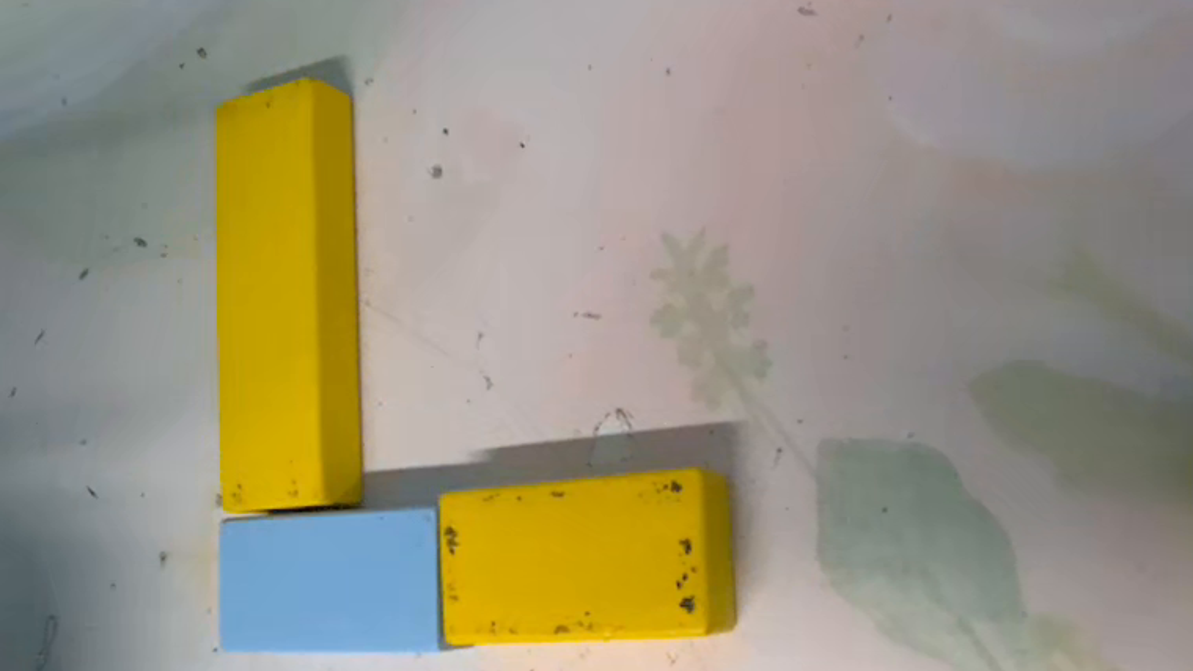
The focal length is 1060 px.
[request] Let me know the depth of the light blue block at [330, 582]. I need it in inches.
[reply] Approx. 9.1 in
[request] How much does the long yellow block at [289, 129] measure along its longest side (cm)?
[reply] Approx. 9.0 cm
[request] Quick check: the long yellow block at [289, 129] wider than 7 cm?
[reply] No
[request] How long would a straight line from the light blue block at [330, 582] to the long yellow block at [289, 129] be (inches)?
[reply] Approx. 3.8 in
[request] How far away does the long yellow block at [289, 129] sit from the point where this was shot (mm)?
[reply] Approx. 241 mm
